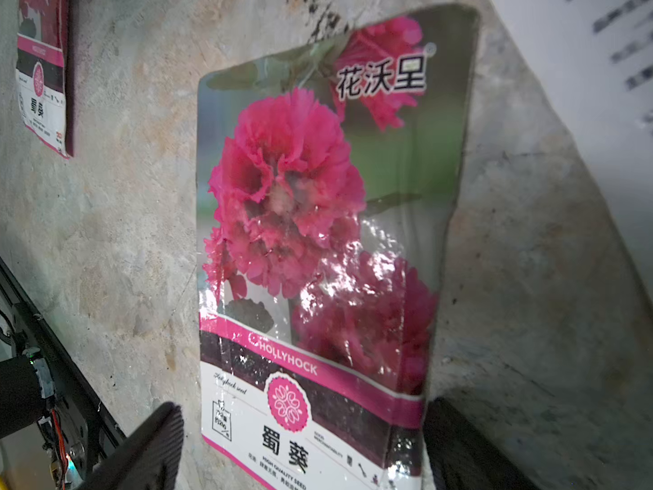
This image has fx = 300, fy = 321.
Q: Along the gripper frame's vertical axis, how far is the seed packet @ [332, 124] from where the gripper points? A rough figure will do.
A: 0.08 metres up
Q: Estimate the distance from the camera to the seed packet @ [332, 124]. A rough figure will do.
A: Around 0.10 metres
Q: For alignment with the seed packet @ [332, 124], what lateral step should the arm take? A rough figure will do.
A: 0.01 metres right
